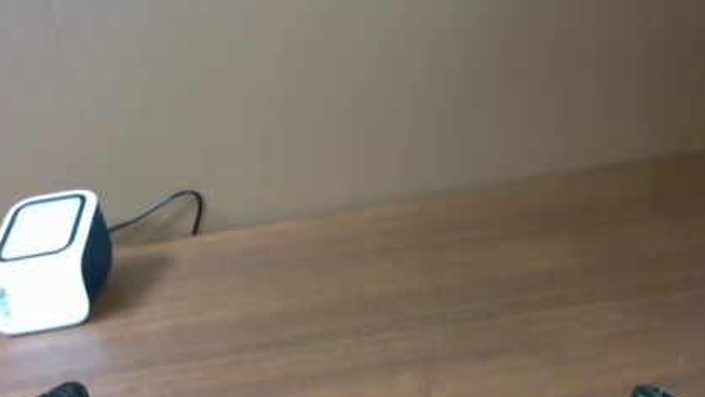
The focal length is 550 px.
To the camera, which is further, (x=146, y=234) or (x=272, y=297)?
(x=146, y=234)

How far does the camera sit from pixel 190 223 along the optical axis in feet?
2.115

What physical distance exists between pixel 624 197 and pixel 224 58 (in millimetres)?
447

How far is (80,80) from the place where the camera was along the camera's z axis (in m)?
0.576

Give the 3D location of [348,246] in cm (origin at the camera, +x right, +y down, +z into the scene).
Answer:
(-0.4, 4.9, 56.0)

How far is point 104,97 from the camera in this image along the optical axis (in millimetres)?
584

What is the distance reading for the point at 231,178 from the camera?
0.630 metres

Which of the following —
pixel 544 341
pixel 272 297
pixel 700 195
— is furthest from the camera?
pixel 700 195

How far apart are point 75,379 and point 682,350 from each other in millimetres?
441

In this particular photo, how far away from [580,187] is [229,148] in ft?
1.300

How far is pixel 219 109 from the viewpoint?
23.58 inches

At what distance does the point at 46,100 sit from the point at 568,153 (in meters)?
0.587

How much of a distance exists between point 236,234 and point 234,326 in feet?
0.596

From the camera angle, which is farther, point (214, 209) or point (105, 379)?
point (214, 209)

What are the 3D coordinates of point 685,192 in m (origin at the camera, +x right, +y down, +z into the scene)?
(0.351, -0.006, 0.573)

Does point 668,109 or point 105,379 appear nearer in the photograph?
point 105,379

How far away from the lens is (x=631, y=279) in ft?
1.452

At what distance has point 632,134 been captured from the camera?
653mm

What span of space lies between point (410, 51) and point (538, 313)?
1.025ft

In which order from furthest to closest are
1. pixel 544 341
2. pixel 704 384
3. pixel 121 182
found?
1. pixel 121 182
2. pixel 544 341
3. pixel 704 384

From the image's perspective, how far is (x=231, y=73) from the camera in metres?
0.587

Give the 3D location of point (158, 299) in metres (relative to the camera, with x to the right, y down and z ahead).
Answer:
(-0.182, 0.095, 0.515)

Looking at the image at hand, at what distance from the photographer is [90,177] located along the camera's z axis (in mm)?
615
